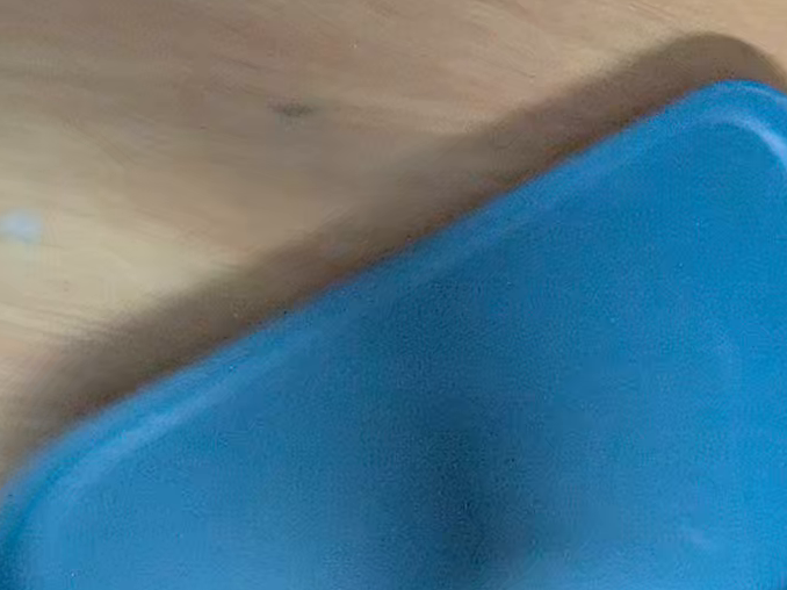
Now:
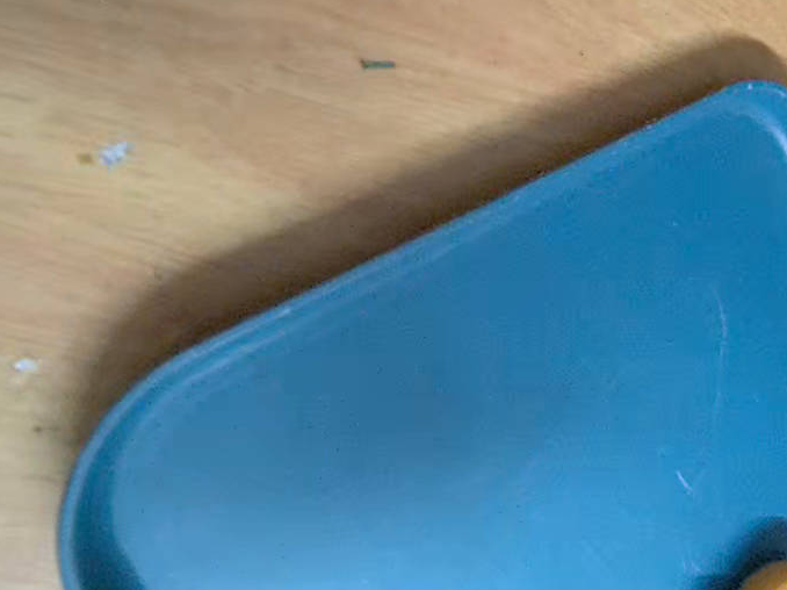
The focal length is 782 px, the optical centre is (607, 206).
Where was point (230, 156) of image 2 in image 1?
[140, 218]
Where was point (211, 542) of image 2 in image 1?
out of view
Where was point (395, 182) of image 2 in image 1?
[324, 230]
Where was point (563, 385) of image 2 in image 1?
[537, 435]
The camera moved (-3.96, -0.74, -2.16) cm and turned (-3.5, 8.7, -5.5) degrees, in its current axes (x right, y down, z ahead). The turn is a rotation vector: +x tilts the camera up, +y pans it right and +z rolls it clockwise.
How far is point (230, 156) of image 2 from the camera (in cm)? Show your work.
In image 1: (140, 218)
Lens distortion: small
Without the rotation = (140, 218) rotated by (3.5, -8.7, 5.5) degrees = (-37, 113)
Shift in x = -37 - 230 = -267 px
Pixels from centre = -37 - 607 = -644 px
Depth = (focal length * move right - pixels from centre * move ahead) / shift = (782 * (-3.96) - (-644) * (-2.16)) / (-267) = (-3096.72 - 1391.04) / (-267) = -4487.76 / (-267) = 16.8 cm
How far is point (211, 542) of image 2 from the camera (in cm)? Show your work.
In image 1: out of view, so can't triangulate
Estimated depth ≈ 16.9 cm
